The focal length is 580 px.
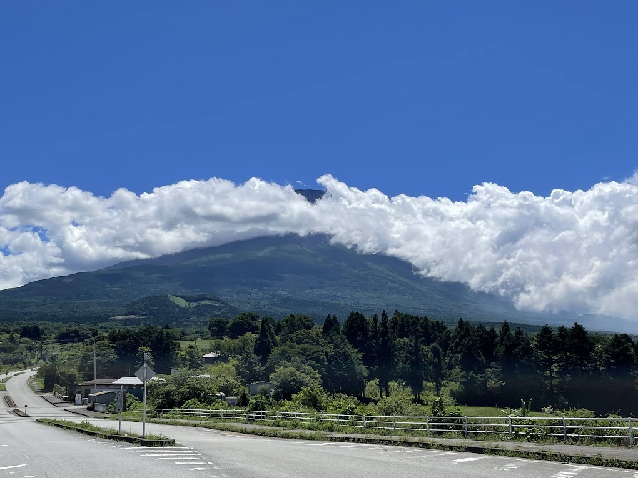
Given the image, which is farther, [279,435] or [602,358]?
[602,358]

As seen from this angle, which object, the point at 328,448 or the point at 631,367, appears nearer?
the point at 328,448

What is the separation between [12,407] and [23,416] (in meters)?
15.5

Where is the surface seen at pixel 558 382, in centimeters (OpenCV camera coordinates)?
(3102, 1861, 7562)

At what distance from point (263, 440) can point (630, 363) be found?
6079 cm

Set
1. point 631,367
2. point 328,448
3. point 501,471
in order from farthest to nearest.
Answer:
point 631,367 → point 328,448 → point 501,471

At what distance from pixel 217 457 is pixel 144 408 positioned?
19.8 feet

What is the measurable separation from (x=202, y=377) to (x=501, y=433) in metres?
39.8

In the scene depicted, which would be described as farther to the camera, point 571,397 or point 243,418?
point 571,397

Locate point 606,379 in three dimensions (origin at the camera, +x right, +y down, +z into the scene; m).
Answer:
(34.22, 16.76, 69.62)

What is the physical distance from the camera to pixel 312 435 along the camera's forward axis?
75.8ft

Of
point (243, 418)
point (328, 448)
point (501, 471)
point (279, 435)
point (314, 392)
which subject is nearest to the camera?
point (501, 471)

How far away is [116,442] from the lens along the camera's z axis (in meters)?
20.5

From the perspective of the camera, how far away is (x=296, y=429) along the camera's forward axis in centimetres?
2694

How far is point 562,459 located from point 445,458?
108 inches

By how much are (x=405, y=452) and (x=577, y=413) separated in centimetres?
1633

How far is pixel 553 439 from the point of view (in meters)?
17.3

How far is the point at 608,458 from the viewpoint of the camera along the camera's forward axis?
1273cm

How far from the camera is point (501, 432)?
19297 millimetres

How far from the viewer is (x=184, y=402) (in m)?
51.5

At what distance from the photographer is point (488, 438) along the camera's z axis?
741 inches

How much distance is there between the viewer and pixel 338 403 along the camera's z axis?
47.7m

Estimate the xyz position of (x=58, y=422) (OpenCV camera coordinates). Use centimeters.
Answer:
(-1618, 1142, 3631)
